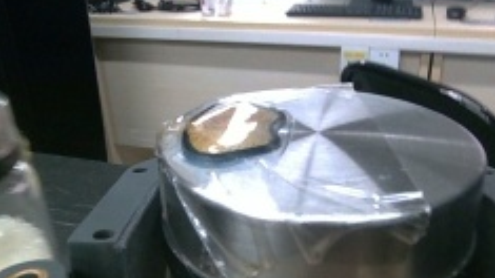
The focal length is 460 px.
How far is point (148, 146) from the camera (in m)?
1.834
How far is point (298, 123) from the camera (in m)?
0.094
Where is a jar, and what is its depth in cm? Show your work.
Pixel: (323, 175)
Edge pixels: (169, 249), (472, 249)
Size in the image = 472 - 169 = 303 px
Real size ≈ 5.2 cm
Distance = focal length · real size / size in the image = 460 · 5.2 / 303 = 7.9 cm
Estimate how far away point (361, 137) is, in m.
0.088
